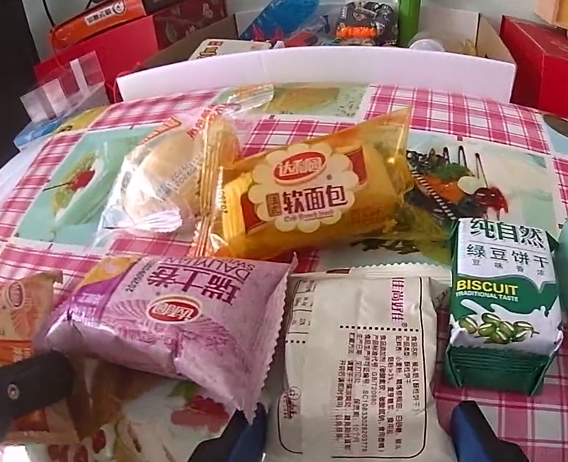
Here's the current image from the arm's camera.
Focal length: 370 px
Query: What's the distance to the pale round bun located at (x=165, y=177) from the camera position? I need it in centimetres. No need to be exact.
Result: It's roughly 17 centimetres from the lens.
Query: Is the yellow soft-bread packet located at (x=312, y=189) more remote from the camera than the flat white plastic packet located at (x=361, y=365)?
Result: yes
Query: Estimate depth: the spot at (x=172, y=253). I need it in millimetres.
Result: Estimated at 191 millimetres.
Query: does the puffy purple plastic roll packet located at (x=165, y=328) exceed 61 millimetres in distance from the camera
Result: yes
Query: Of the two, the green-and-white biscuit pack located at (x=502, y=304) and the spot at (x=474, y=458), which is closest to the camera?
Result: It's the spot at (x=474, y=458).
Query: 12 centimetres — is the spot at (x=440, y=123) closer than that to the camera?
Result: no
